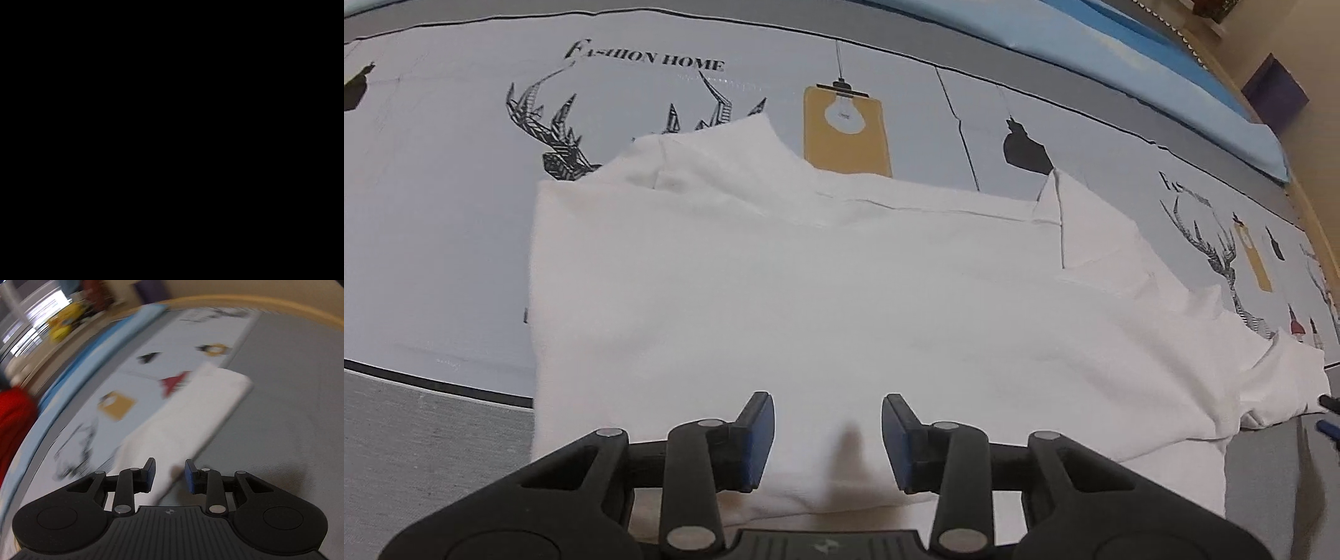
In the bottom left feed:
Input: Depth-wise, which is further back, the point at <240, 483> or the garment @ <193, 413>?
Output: the garment @ <193, 413>
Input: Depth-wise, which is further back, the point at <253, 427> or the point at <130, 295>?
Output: the point at <130, 295>
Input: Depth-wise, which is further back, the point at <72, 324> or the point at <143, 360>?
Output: the point at <72, 324>
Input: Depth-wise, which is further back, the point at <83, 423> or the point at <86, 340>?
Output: the point at <86, 340>
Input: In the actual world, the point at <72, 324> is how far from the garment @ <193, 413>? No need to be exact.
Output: 1219 mm
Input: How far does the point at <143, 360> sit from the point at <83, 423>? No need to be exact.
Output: 234 mm
